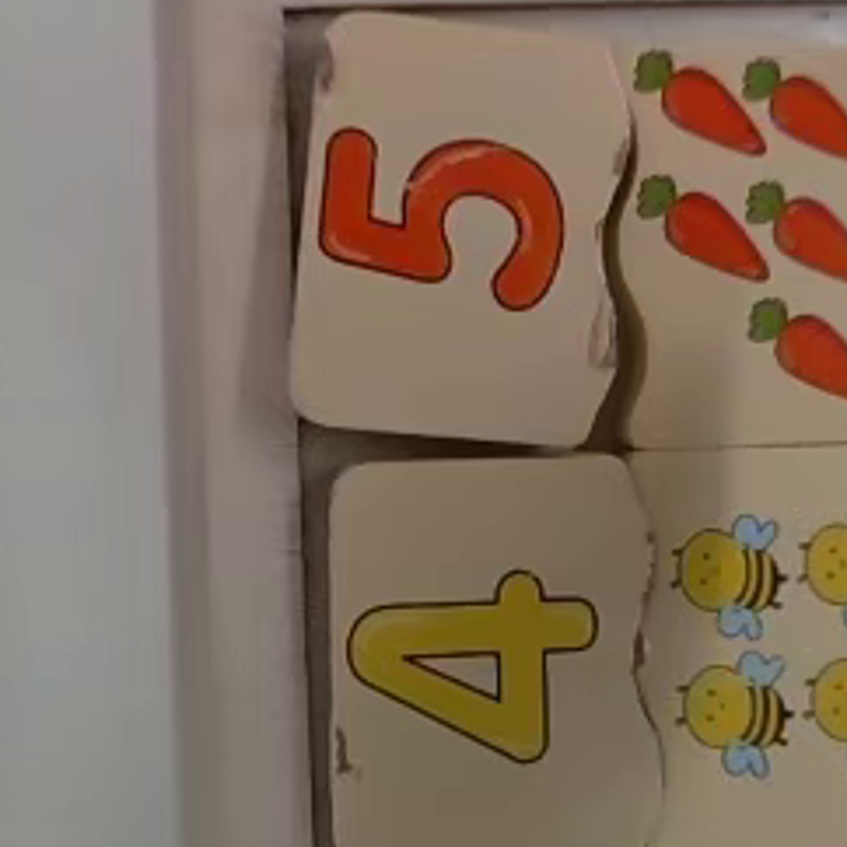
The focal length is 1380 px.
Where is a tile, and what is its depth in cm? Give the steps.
Position in the image: (470, 141)
Edge pixels: (445, 436), (482, 25)
Span in the image = sqrt((482 - 445)**2 + (436 - 25)**2) = 413 px
Real span ~ 3.7 cm
Distance = focal length * real span / span in the image = 1380 * 3.7 / 413 = 12.4 cm
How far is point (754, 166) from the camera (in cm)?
12.4
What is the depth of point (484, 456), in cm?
12.1
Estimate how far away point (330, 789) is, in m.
0.118
